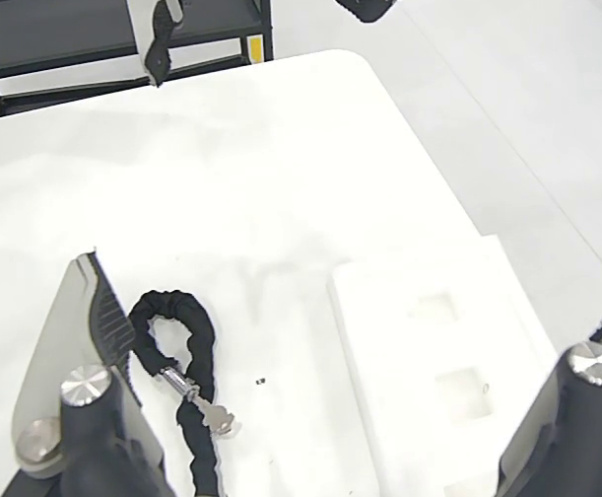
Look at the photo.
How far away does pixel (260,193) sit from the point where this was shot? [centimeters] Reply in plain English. Roughly 61 cm.
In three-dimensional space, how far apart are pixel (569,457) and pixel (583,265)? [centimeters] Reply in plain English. About 141 cm, straight-line.
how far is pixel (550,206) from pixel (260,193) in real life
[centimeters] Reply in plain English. 111 cm
